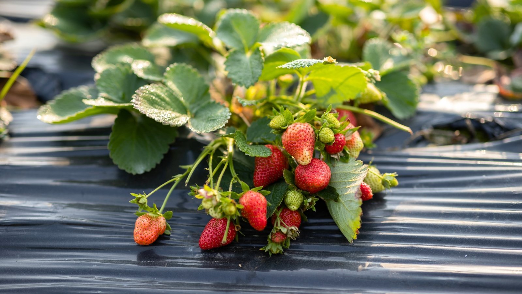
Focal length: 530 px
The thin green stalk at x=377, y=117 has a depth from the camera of fifty centimetres.
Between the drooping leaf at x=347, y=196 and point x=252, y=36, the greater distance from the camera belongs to point x=252, y=36.
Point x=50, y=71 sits sixty-seven centimetres from the camera.
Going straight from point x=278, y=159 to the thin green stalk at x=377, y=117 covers twelve centimetres.
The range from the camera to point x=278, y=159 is forty-three centimetres.
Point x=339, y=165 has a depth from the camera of forty-four centimetres.
